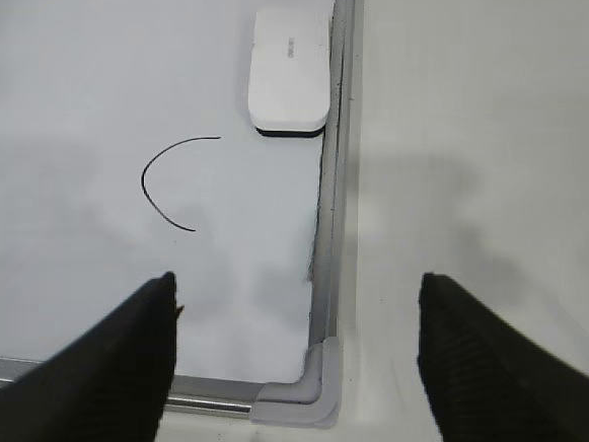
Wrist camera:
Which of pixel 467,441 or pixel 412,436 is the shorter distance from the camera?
pixel 467,441

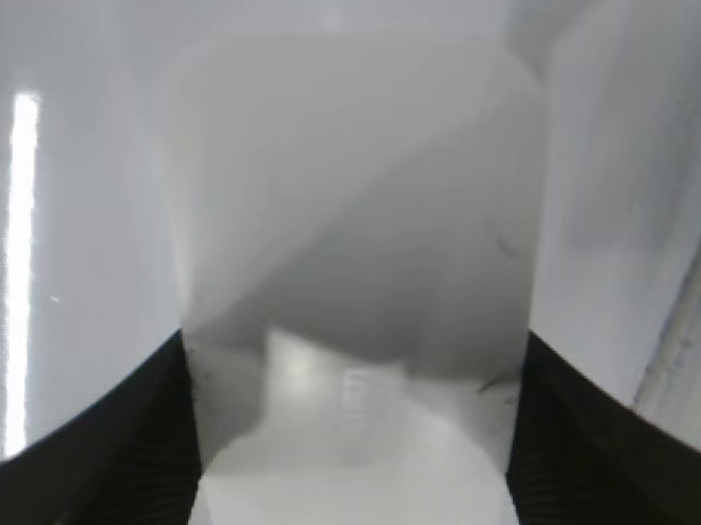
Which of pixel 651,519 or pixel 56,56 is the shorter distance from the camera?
pixel 651,519

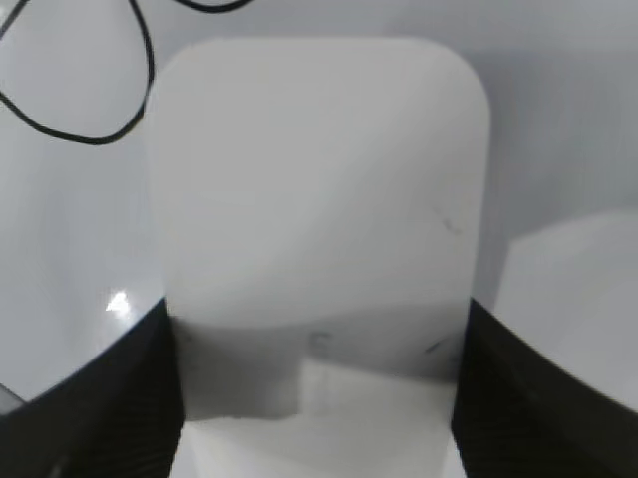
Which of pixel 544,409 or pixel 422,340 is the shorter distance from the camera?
pixel 544,409

